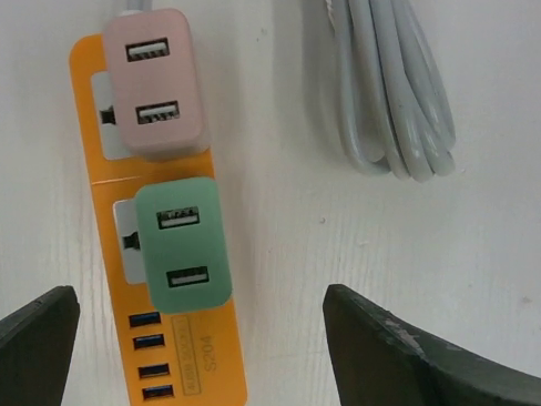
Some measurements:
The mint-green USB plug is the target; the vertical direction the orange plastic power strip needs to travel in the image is up.
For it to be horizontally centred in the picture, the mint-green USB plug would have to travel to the right.
